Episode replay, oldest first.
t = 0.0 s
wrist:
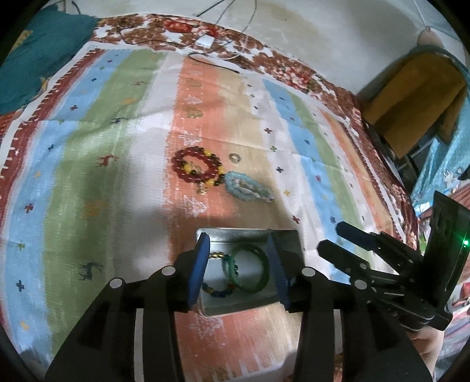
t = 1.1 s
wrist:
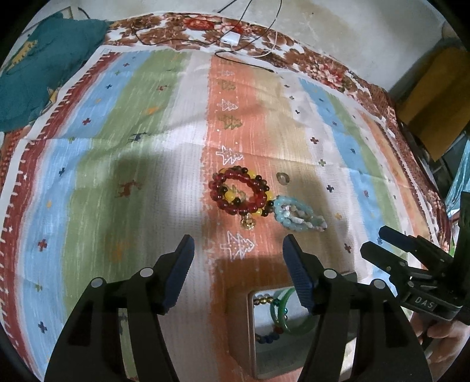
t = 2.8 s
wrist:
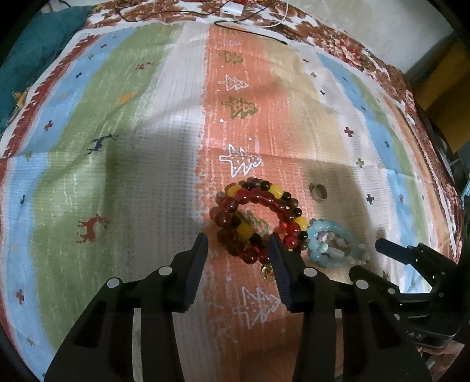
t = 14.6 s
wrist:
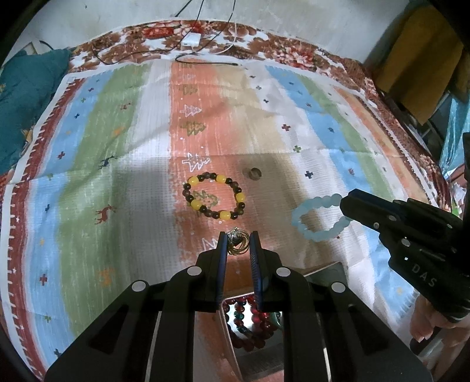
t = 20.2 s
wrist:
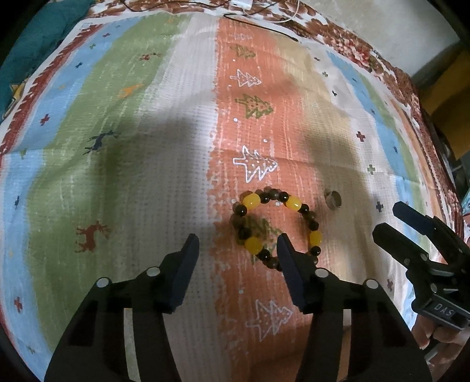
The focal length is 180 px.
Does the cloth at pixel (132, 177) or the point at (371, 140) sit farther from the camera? point at (371, 140)
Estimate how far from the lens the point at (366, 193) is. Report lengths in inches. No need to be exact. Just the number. 8
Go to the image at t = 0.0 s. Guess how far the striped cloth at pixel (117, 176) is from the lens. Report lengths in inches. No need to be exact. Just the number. 9
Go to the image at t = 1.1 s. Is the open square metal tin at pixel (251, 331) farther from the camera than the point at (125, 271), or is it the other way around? point at (125, 271)
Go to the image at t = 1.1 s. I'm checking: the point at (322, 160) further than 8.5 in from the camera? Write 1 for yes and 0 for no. 1
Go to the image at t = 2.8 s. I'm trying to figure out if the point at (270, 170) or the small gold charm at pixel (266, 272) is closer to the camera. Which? small gold charm at pixel (266, 272)
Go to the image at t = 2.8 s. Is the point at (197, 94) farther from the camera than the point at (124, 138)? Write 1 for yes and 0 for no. 1
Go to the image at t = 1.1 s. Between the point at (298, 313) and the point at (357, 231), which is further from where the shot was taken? point at (357, 231)
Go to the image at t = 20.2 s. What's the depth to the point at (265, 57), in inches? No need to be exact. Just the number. 9
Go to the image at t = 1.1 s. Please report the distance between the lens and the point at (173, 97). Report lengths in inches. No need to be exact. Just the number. 12
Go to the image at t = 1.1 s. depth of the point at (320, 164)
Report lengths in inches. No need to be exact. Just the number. 13
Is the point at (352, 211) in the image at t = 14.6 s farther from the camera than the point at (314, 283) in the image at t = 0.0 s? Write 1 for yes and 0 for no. 1
